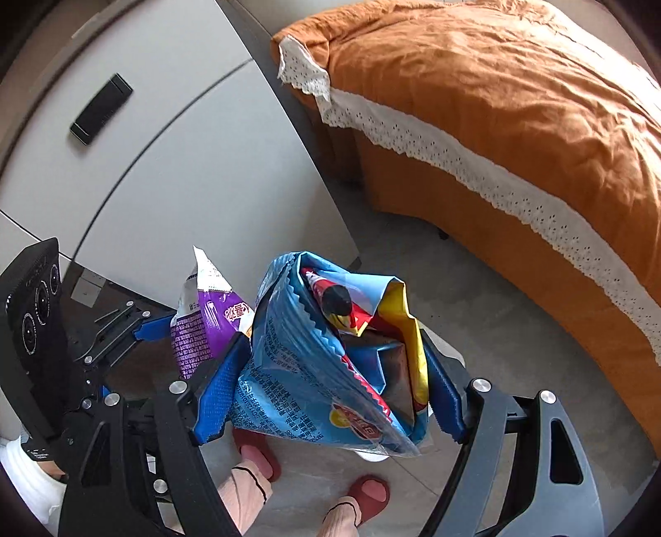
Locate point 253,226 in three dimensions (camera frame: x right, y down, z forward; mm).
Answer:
(-115, -68, 366)

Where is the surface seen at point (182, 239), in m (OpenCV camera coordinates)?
(-0.194, -0.042, 0.292)

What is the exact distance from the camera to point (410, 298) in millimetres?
644

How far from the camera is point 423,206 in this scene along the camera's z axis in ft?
1.699

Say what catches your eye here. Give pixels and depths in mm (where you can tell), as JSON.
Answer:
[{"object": "dark handle", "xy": [101, 110]}, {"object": "grey floor", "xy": [496, 314], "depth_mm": 546}, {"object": "purple bag", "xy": [207, 326], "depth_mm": 114}, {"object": "blue snack bag", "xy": [306, 372], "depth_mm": 76}]

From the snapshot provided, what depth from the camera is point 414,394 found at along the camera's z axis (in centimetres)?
7.6

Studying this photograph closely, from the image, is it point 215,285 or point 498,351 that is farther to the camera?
point 498,351

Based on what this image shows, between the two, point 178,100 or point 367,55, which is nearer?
point 178,100

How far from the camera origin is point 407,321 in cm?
8.1

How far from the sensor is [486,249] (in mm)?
453

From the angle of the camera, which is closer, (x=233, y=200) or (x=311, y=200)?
(x=233, y=200)

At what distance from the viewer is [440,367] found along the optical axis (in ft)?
0.258

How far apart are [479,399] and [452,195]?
0.418 metres

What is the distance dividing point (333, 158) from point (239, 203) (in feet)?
1.375

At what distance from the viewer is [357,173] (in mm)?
670

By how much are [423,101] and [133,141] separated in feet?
1.180

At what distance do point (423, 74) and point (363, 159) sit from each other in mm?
258

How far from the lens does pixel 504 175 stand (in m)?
0.258
